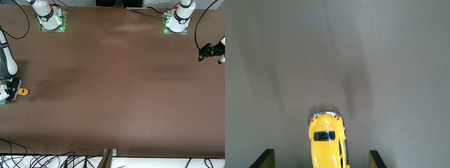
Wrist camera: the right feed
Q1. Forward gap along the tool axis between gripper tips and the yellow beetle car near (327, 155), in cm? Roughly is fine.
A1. roughly 2 centimetres

